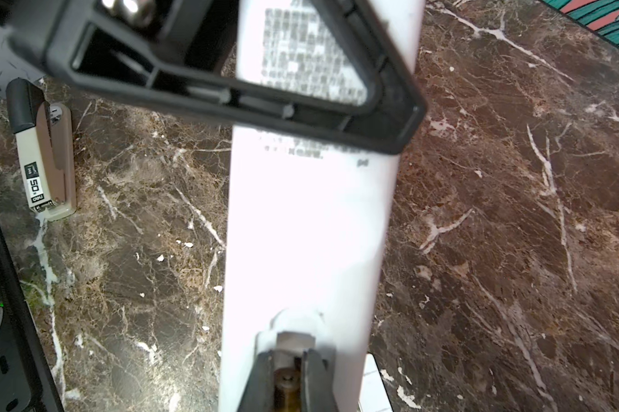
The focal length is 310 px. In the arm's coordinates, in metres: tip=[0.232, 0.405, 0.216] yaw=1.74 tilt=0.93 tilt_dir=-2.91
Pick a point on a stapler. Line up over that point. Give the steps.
Stapler: pixel (39, 120)
Where the gripper would land: (297, 359)
Gap right in the image ≈ -0.282 m
Gap up in the image ≈ 0.226 m
Image right, in the arm's axes = (cos(yaw), sin(yaw)) = (cos(1.74), sin(1.74)) = (-0.168, 0.986)
Image up, in the arm's axes = (-sin(yaw), cos(yaw)) = (-0.986, -0.168)
Move = gap right · image right + gap up · image up = -0.282 · (-0.168, 0.986) + 0.226 · (-0.986, -0.168) = (-0.175, -0.316) m
New position = tip + move = (0.232, 0.405) + (-0.175, -0.316) = (0.057, 0.089) m
Length of the move = √((-0.175)² + (-0.316)²) = 0.361 m
Lined up before moving (within 0.02 m)? 0.361 ≥ 0.02, so no
